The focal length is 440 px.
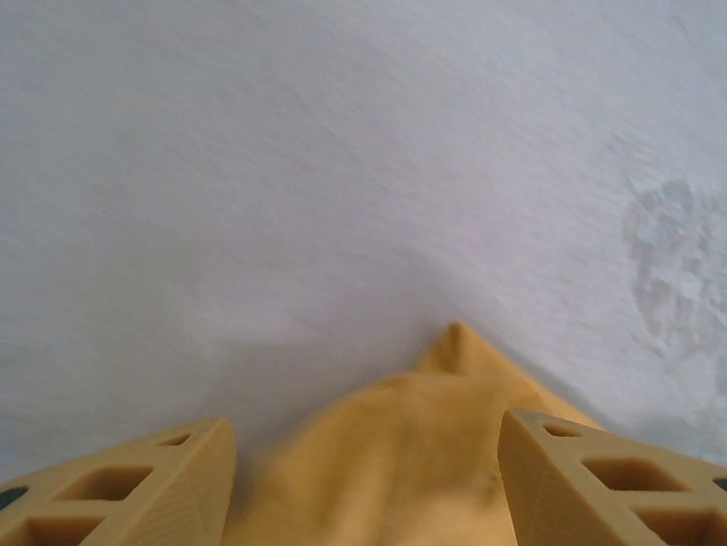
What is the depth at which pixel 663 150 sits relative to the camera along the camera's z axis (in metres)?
0.201

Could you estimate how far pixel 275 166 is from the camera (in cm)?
12.1

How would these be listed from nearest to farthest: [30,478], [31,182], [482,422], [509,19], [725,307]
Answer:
[30,478]
[31,182]
[482,422]
[509,19]
[725,307]

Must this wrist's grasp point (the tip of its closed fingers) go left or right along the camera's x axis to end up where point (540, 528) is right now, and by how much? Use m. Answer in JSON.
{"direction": "right", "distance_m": 0.030}

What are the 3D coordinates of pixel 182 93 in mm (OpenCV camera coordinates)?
(-45, -44, 111)

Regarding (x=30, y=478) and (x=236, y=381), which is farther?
(x=236, y=381)

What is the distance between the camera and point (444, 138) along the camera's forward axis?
0.480ft

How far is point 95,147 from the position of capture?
0.102 meters

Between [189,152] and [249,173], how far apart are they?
0.016 metres

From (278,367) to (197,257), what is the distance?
0.118 ft

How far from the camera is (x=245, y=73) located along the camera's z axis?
0.118 meters

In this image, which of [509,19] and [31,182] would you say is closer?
[31,182]

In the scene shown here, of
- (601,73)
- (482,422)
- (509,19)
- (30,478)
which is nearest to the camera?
(30,478)

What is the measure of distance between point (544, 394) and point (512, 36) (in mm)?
131

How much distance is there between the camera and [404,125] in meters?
0.140

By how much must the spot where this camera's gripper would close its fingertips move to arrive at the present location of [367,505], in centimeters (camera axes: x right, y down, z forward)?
(0.1, 2.5, 1.7)

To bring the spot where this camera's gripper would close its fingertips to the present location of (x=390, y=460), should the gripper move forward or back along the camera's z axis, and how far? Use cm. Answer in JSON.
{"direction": "forward", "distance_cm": 2.2}

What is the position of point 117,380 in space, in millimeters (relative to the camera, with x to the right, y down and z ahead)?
(-56, 26, 102)

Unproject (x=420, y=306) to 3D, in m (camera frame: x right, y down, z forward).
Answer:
(0.020, 0.011, 0.140)

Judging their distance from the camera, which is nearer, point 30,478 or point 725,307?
point 30,478

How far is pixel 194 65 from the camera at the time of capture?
11.2 cm

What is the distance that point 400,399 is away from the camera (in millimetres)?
120

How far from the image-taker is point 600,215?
18.0 cm

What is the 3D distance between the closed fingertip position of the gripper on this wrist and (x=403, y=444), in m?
0.028

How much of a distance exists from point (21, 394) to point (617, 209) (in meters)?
0.209

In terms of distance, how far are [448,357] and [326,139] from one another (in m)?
0.076

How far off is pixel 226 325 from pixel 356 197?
0.170 feet
